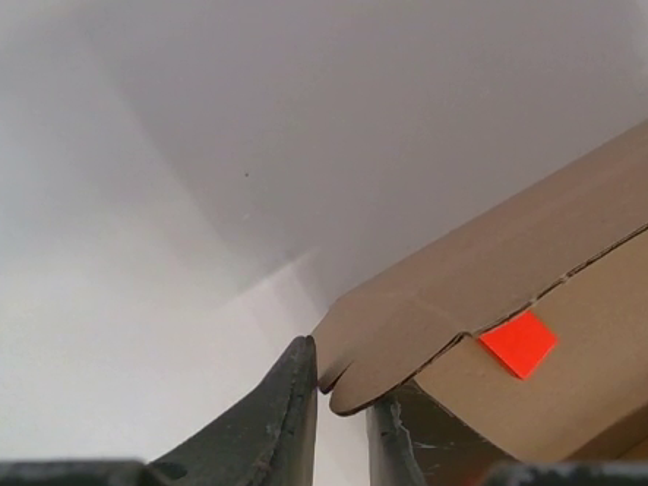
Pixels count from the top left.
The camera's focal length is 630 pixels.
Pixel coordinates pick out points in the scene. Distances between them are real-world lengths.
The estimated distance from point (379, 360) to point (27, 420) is 206 millimeters.
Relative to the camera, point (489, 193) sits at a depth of 290 millimeters.
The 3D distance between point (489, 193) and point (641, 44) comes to 108 millimeters.
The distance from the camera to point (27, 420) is 263 millimeters.
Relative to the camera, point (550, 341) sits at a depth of 276 millimeters.
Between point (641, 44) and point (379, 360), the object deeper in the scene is point (641, 44).
